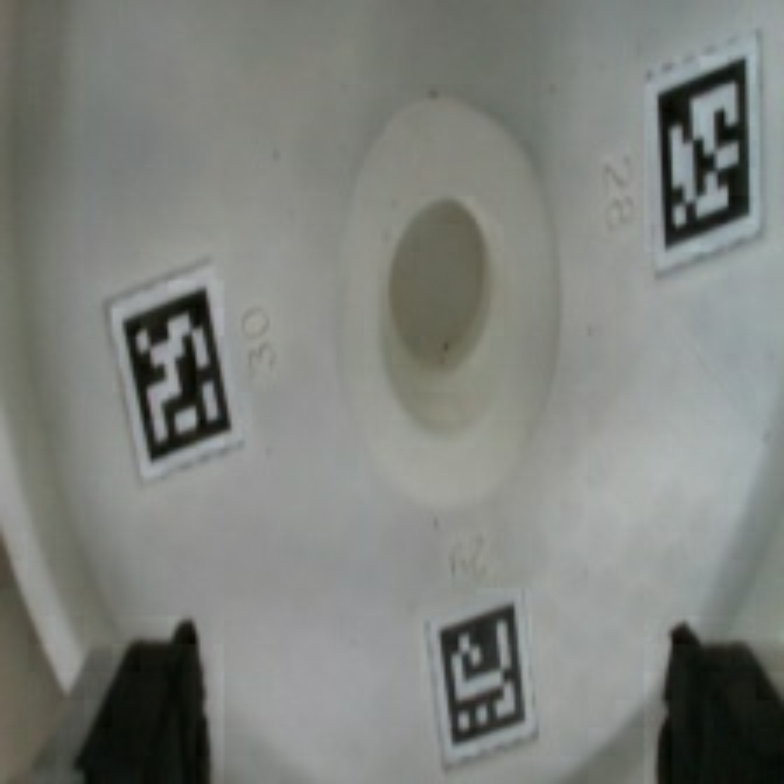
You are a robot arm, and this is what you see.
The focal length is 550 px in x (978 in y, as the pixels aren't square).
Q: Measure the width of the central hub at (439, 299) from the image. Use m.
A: 0.022
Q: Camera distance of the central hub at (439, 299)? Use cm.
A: 13.0
